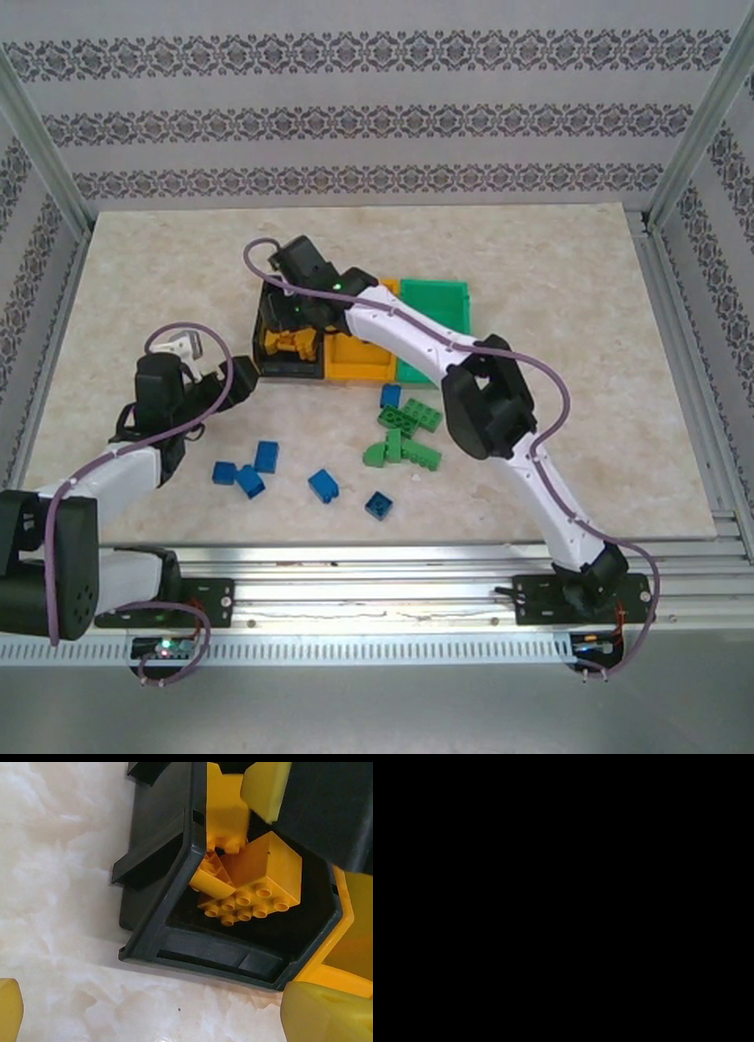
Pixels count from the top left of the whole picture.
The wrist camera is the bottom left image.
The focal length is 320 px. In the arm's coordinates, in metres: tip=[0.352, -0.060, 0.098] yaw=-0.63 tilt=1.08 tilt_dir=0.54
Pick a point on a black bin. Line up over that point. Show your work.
Black bin: pixel (163, 843)
Going straight down, the gripper lands at: (48, 1016)
Gap right in the picture ≈ 0.023 m
Gap up in the picture ≈ 0.076 m
Picture right, in the arm's axes = (cos(yaw), sin(yaw)) = (cos(-0.63), sin(-0.63)) = (0.808, -0.589)
Picture up, in the arm's axes = (-sin(yaw), cos(yaw)) = (0.589, 0.808)
Move = gap right × picture right + gap up × picture up = 0.023 × (0.808, -0.589) + 0.076 × (0.589, 0.808) = (0.063, 0.048) m
New position = tip + move = (0.352, -0.060) + (0.063, 0.048) = (0.415, -0.012) m
Distance to move = √(0.063² + 0.048²) = 0.079 m
Lined up before the move (within 0.02 m)? 0.079 ≥ 0.02, so no
